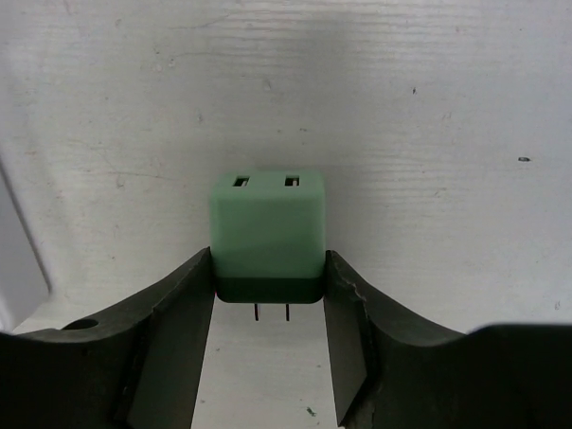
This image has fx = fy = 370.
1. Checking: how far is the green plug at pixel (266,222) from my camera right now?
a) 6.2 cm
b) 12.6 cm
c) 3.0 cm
b
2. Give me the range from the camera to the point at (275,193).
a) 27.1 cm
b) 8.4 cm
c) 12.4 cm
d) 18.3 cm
c
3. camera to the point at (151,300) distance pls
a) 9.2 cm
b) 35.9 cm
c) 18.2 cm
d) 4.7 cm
a
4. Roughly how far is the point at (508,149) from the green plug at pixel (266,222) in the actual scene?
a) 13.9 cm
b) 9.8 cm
b
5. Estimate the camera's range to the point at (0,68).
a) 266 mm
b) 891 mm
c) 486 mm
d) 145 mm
d
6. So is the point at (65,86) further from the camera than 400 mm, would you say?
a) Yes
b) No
b
